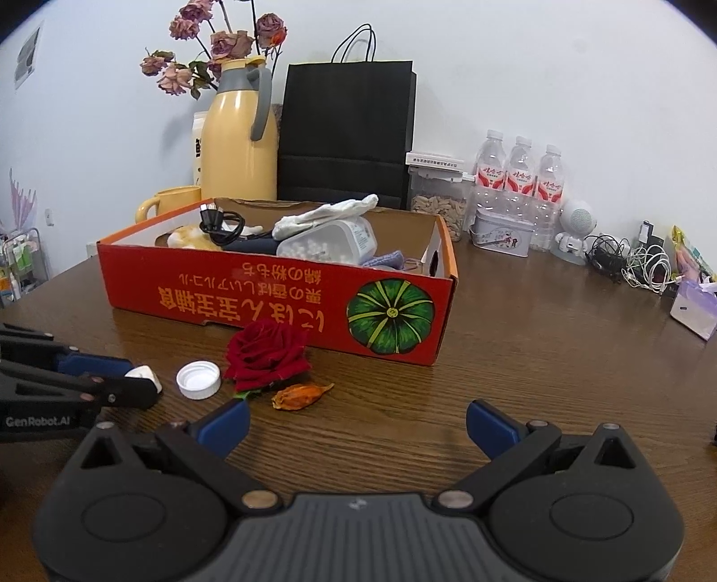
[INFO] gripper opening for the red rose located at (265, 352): 5.1 centimetres
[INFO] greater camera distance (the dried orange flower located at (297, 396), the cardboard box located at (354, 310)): the cardboard box
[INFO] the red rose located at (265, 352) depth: 19.9 centimetres
